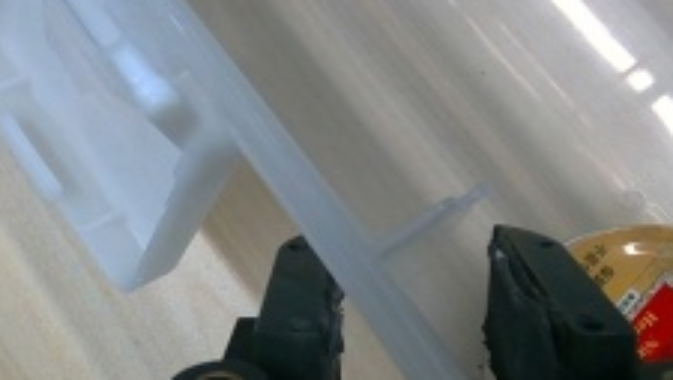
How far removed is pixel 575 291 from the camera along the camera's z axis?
0.267 ft

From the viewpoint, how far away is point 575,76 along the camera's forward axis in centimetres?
17.9

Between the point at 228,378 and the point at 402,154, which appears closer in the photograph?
the point at 228,378

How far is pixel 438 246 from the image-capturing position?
17.2 cm

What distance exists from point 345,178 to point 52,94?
78mm

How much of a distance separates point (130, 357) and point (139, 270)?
2.88 inches

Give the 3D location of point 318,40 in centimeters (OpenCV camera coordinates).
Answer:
(-0.5, -4.2, 18.7)

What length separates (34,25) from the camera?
0.122 m

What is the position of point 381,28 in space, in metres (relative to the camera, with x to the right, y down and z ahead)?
(0.013, -0.045, 0.186)

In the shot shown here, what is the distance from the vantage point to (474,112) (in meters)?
0.179

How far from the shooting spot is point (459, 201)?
17.4 centimetres

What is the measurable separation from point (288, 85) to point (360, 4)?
3.1 cm

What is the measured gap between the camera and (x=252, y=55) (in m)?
0.187

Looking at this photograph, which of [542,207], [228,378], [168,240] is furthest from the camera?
[542,207]

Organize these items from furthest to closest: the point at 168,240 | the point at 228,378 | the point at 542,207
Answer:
the point at 542,207
the point at 168,240
the point at 228,378

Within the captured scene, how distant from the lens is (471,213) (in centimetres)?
17.3

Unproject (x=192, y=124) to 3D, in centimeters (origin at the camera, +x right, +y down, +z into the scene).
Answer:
(-1.5, -0.7, 7.2)

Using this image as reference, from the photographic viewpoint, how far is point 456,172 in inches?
6.93

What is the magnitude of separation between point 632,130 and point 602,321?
0.116 meters

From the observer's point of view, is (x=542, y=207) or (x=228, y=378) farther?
(x=542, y=207)

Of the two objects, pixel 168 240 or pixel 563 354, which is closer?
pixel 563 354

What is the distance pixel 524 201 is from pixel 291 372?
0.115m

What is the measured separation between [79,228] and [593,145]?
0.130m
